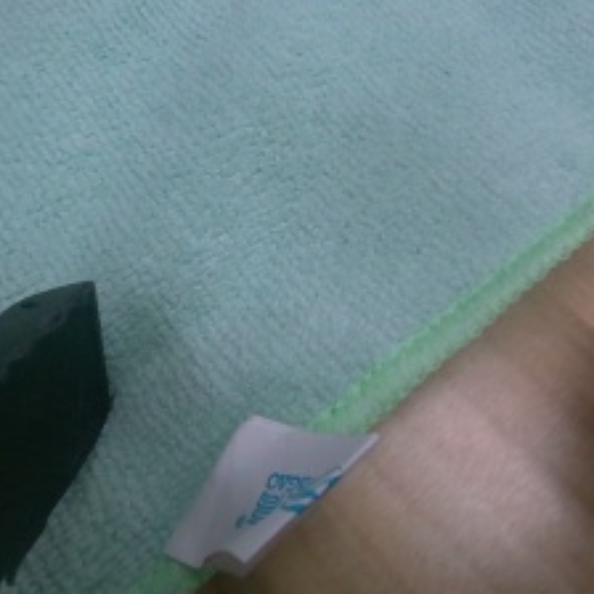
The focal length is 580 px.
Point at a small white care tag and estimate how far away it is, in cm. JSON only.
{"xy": [279, 468], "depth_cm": 8.1}
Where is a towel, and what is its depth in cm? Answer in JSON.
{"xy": [303, 144], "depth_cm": 11.8}
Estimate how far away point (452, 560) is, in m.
0.09
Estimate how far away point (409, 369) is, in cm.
10.0
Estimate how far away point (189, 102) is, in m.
0.12
